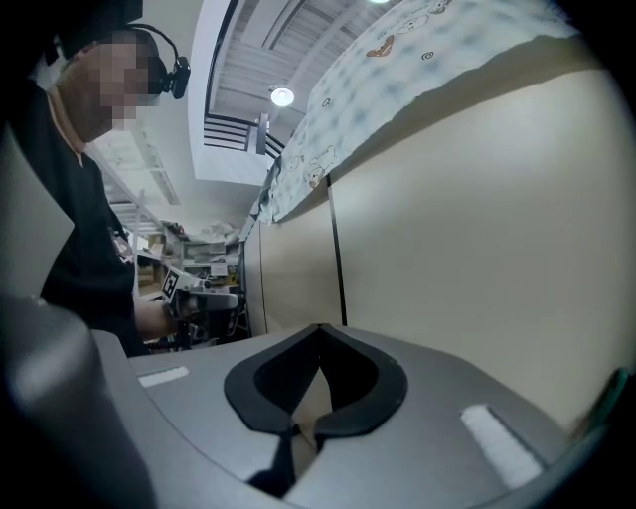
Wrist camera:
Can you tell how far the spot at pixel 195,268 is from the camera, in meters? roughly 2.317 m
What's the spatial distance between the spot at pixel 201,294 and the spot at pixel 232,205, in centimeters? roughly 275.7 cm
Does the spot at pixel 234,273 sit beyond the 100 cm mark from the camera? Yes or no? yes
